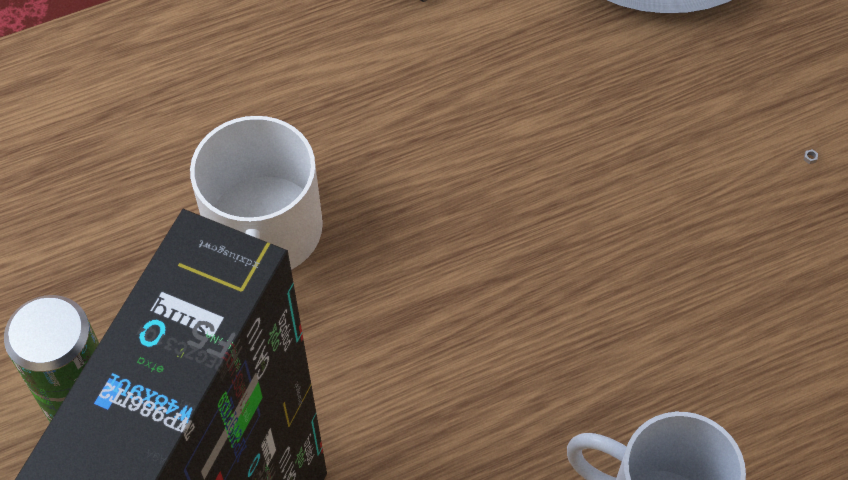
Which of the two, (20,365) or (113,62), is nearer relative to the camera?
(20,365)

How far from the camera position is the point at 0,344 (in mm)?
1026

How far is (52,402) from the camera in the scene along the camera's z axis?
0.917 m

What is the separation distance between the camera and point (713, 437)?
0.897 m

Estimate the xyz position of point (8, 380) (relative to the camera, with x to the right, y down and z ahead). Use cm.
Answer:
(-29.8, 10.1, 101.2)

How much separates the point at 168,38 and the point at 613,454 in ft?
1.713

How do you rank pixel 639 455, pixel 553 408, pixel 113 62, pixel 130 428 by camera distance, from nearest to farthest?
pixel 130 428 < pixel 639 455 < pixel 553 408 < pixel 113 62

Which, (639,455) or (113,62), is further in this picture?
(113,62)

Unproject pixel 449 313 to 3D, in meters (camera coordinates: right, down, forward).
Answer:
(0.019, 0.054, 1.038)

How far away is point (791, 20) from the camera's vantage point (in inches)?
46.11

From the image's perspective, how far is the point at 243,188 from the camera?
1087 millimetres

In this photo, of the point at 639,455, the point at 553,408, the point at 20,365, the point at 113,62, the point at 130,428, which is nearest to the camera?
the point at 130,428

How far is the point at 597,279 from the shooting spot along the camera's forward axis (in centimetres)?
105.2

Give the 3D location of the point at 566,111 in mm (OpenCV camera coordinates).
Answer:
(114, -102, 1126)

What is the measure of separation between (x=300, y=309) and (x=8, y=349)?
23.3 cm

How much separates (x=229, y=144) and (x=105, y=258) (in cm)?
12.9

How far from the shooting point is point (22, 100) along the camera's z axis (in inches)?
44.60

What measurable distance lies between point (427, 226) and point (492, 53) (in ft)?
0.564

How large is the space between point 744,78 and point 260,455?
555 mm

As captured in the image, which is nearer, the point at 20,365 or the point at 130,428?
the point at 130,428

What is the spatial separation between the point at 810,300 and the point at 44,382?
0.548m

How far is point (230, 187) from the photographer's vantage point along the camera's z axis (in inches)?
42.77

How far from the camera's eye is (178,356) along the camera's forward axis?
2.202 feet
